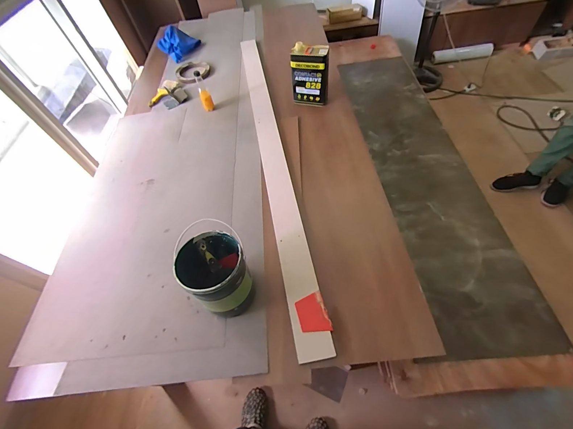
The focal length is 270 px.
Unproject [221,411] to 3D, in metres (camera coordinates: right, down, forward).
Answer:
(-0.291, 0.890, 1.214)

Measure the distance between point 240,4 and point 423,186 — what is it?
6.438ft

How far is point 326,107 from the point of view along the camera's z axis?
131.6 centimetres

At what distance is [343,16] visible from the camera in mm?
2107

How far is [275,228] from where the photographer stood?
0.941 meters

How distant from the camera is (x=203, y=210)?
41.64 inches

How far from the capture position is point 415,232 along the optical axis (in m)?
1.158

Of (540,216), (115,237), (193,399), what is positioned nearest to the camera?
(115,237)

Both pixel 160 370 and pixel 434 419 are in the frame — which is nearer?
pixel 160 370

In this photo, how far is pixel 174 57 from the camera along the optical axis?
1655 millimetres

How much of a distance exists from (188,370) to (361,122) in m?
1.441

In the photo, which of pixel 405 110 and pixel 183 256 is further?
pixel 405 110

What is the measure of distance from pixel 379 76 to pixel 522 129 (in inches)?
40.43

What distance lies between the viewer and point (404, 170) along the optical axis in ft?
4.449

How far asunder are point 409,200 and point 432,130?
0.476 meters

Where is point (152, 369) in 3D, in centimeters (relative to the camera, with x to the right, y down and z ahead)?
(-37.5, 43.5, 75.4)

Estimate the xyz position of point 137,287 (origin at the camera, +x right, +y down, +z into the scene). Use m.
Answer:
(-0.507, 0.249, 0.917)

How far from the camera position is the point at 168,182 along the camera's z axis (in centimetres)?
114.0

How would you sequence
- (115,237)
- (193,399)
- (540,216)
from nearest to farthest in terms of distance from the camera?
(115,237), (193,399), (540,216)

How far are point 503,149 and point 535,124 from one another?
36.9 centimetres

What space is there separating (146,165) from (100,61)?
4.620ft

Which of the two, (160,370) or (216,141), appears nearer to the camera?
(160,370)

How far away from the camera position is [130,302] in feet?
2.930
